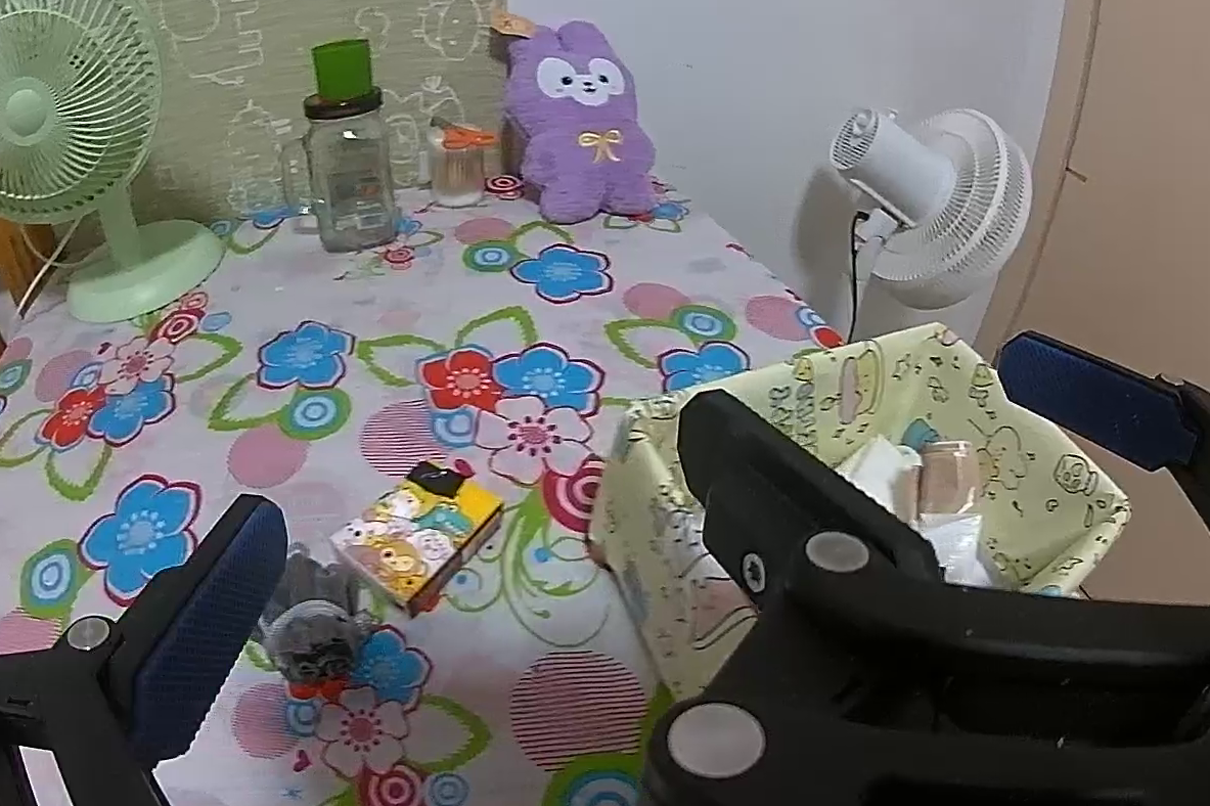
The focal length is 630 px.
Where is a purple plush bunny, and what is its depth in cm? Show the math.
Position in the image: (574, 106)
Endpoints: (524, 135), (636, 109)
Size in the image = √((636 − 524)² + (135 − 109)²) = 115 px
True size ≈ 11.7 cm
Distance from the camera = focal length × true size ÷ size in the image = 630 × 11.7 ÷ 115 = 64.1 cm
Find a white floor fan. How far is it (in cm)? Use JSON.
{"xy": [948, 185], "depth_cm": 67.8}
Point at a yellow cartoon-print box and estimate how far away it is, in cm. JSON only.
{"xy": [414, 536], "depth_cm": 27.7}
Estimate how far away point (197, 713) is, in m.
0.072
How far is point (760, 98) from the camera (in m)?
0.769
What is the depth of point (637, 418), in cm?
23.6
